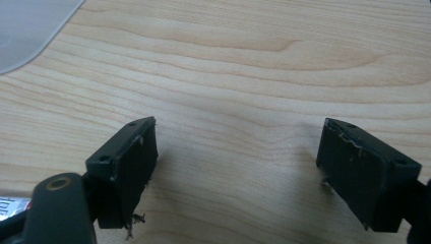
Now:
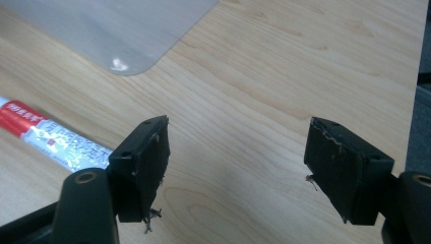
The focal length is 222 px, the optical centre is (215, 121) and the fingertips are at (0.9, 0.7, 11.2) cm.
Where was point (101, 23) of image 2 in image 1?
out of view
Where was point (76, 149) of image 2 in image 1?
out of view
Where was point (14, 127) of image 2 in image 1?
out of view
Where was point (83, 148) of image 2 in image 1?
out of view
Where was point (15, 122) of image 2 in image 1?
out of view
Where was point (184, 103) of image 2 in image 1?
[99, 83]
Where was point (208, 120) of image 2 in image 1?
[141, 95]
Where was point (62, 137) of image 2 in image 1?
out of view
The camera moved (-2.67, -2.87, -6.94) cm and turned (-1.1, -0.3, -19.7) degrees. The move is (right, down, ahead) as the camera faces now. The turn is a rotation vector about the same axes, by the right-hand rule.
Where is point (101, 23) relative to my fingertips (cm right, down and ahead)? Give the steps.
In image 1: out of view, so can't triangulate
Depth by eye ≈ 21.9 cm
Right of the camera ≈ -11.4 cm
Down from the camera ≈ -9.8 cm
Offset = (right, down, depth) − fingertips = (-11.4, -9.8, 21.9) − (0.9, 0.7, 11.2) = (-12.3, -10.5, 10.7) cm
Is that point where the fingertips would close? no
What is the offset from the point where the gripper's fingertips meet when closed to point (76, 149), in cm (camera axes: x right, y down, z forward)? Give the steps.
In image 1: out of view, so can't triangulate
Depth by eye ≈ 14.7 cm
Right of the camera = (x − centre x) × depth / focal length = (76 − 215) × 14.7 / 222 = -9.2 cm
Down from the camera = (y − centre y) × depth / focal length = (149 − 121) × 14.7 / 222 = 1.9 cm
Offset = (right, down, depth) − fingertips = (-9.2, 1.9, 14.7) − (0.9, 0.7, 11.2) = (-10.1, 1.2, 3.5) cm
Is that point where the fingertips would close? no
